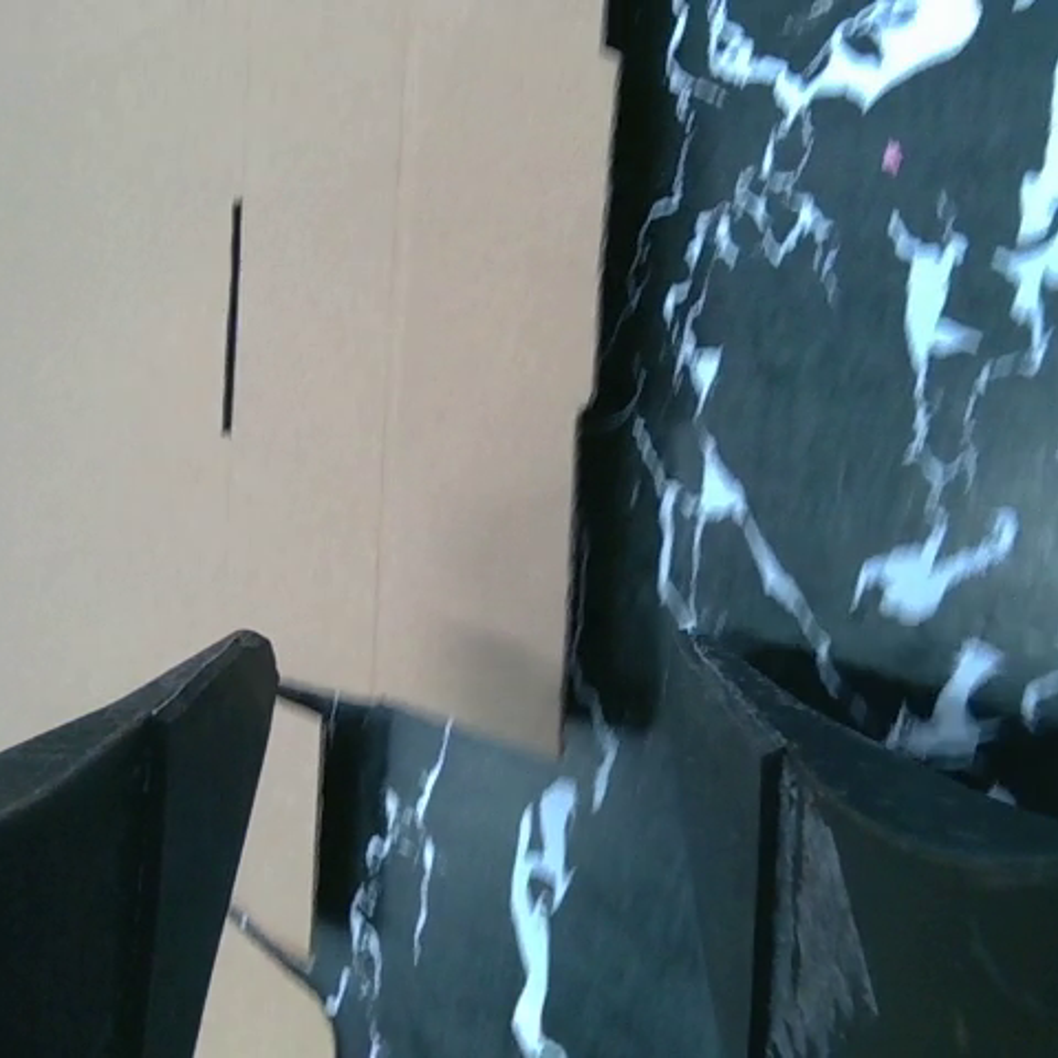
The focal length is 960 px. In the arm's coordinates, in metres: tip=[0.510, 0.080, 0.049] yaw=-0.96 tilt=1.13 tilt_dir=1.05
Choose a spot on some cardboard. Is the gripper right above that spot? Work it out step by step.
Cardboard: at (210, 309)
Going straight down, the gripper lands at: (580, 646)
Error right in the image ≈ -0.120 m
Error up in the image ≈ 0.088 m
Image right, in the arm's axes = (cos(yaw), sin(yaw)) = (cos(-0.96), sin(-0.96)) = (0.574, -0.819)
Image up, in the arm's axes = (-sin(yaw), cos(yaw)) = (0.819, 0.574)
Move = error right * image right + error up * image up = -0.120 * (0.574, -0.819) + 0.088 * (0.819, 0.574) = (0.003, 0.149) m
New position = tip + move = (0.510, 0.080) + (0.003, 0.149) = (0.513, 0.229) m
Length of the move = sqrt(0.003^2 + 0.149^2) = 0.149 m
Lined up (within 0.02 m)? 0.149 >= 0.02, so no
